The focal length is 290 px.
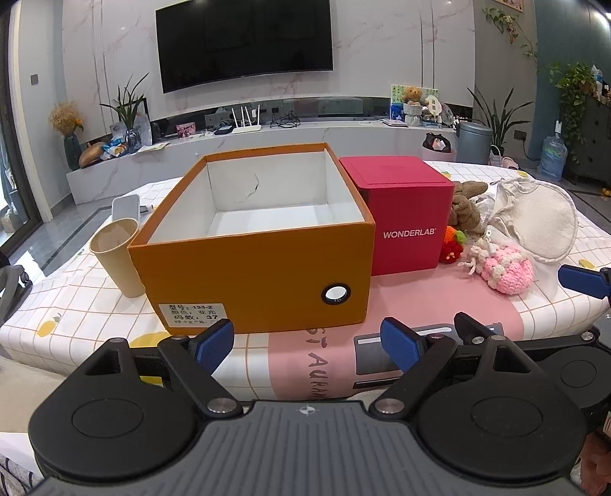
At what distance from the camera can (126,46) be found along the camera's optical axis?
1412 millimetres

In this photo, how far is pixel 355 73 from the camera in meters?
1.723

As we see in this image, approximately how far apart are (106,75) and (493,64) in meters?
3.143

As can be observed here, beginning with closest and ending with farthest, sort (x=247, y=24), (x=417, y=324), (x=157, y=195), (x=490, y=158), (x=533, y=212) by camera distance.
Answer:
(x=417, y=324), (x=533, y=212), (x=157, y=195), (x=247, y=24), (x=490, y=158)

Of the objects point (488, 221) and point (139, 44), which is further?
point (139, 44)

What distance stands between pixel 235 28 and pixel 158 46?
56.8cm

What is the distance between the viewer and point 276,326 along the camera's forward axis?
286 mm

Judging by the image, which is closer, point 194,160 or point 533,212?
point 533,212

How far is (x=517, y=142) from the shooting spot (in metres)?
2.016

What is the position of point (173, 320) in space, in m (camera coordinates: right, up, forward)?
(-0.140, -0.070, 0.273)

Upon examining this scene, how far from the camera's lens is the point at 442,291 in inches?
12.76

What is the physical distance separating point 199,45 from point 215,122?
2.007ft

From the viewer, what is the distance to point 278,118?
1901 millimetres

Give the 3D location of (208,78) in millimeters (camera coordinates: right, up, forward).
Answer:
(-677, 1205, 1610)

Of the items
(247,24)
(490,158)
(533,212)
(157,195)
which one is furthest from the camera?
(490,158)

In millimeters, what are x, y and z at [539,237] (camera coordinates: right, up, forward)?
(345, 26, 324)

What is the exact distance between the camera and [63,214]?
174.6cm

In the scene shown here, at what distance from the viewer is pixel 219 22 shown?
1367 mm

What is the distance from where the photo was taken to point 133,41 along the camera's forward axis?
4.599 feet

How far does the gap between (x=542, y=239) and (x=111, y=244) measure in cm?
61.2

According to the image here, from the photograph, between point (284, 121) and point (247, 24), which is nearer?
point (247, 24)

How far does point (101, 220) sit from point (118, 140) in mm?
709

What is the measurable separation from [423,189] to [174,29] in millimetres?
2081
